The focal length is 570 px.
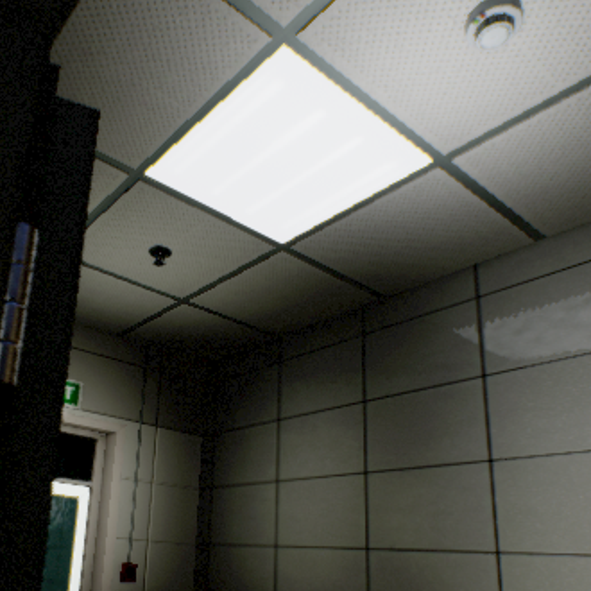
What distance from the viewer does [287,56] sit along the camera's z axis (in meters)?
2.35

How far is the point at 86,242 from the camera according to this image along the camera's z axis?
341 centimetres

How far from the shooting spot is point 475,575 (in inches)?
121

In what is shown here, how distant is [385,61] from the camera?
2408 mm

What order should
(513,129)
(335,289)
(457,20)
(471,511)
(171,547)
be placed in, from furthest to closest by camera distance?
(171,547) > (335,289) > (471,511) > (513,129) > (457,20)

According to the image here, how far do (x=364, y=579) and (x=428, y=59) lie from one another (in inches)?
111

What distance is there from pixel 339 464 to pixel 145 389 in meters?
1.87

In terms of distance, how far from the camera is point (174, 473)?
476 centimetres

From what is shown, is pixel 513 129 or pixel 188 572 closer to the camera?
pixel 513 129

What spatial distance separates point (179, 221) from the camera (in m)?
3.25

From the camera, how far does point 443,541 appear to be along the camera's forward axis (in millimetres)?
3269

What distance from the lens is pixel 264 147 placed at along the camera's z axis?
277cm

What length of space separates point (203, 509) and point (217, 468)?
1.29ft

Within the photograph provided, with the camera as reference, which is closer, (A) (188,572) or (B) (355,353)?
(B) (355,353)

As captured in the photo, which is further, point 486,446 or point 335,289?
point 335,289

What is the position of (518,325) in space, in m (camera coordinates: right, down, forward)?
(1.19, 0.20, 3.48)

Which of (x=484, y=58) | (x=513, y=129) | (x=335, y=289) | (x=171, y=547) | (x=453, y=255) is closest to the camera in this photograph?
(x=484, y=58)

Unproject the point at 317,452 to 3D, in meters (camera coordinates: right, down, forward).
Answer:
(0.15, 1.14, 4.11)

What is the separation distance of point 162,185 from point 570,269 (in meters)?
2.18

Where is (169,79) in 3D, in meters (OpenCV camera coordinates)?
(-0.52, -0.83, 2.39)

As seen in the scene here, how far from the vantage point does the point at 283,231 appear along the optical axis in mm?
3392

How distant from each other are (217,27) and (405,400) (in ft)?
8.04

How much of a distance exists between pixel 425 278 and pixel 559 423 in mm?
1215
